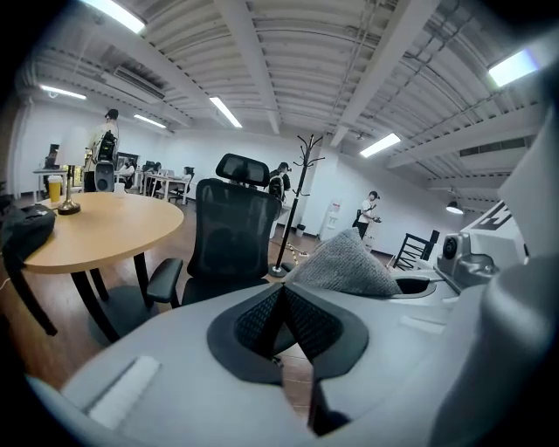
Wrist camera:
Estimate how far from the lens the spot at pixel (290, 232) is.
363 cm
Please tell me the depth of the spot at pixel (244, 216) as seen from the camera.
78 cm
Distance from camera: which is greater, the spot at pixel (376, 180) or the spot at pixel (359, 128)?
The spot at pixel (376, 180)
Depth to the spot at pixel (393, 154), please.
287 cm
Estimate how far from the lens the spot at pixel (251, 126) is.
341 cm
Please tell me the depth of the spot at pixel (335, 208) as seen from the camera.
357 cm
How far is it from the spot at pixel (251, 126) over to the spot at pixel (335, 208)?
347 cm
